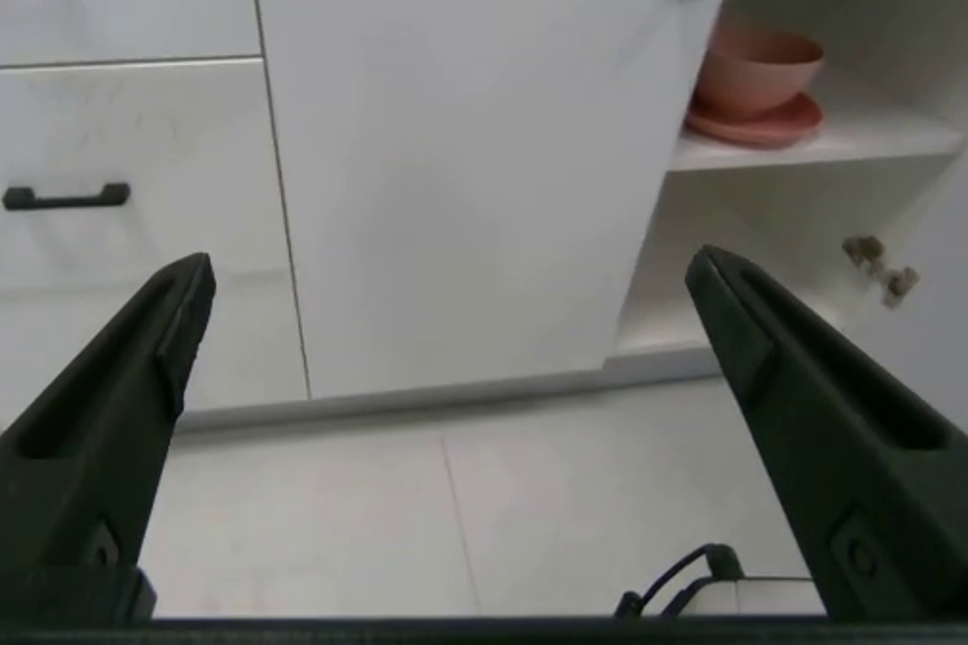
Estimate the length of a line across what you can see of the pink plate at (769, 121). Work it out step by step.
True span ≈ 14.9 cm
Edges: (692, 127), (821, 118)
Span in pixels = √((821 - 692)² + (127 - 118)²) = 129 px
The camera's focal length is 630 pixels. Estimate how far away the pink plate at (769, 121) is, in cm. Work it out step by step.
Depth = focal length × true span / span in pixels = 630 × 14.9 / 129 = 72.8 cm
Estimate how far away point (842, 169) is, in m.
0.857
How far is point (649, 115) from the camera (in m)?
0.594
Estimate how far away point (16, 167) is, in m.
0.535
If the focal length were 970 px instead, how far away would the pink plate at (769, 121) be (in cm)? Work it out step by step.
Depth = focal length × true span / span in pixels = 970 × 14.9 / 129 = 112.0 cm
